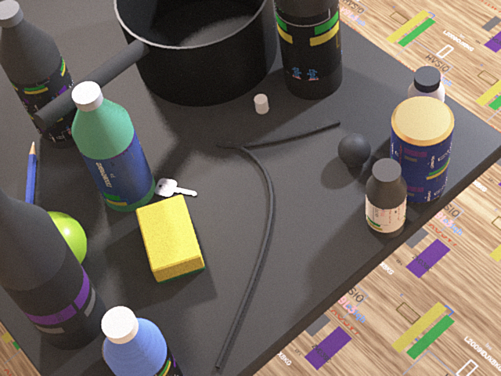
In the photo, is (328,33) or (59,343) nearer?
(59,343)

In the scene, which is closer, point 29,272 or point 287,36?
point 29,272

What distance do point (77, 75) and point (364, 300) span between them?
29.17 inches

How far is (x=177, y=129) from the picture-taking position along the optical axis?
1.074 metres

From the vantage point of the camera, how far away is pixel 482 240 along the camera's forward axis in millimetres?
1636

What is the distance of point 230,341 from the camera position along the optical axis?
2.954 ft

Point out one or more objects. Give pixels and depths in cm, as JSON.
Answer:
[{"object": "bottle", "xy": [135, 346], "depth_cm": 74.7}, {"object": "can", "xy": [422, 146], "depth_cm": 87.2}]

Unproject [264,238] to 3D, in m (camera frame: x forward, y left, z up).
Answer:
(0.963, -0.017, -0.058)

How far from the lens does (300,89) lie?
106.1 centimetres

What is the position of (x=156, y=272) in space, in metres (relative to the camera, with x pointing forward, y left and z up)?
(0.928, 0.104, -0.094)

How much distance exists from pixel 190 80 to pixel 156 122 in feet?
0.264

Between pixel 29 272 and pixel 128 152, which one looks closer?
pixel 29 272

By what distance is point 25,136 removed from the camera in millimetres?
1099

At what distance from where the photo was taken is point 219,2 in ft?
3.887

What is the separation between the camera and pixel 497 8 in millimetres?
1963

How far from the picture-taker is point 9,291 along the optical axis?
806mm

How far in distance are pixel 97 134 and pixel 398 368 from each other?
85.0 cm

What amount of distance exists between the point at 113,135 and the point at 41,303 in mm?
197
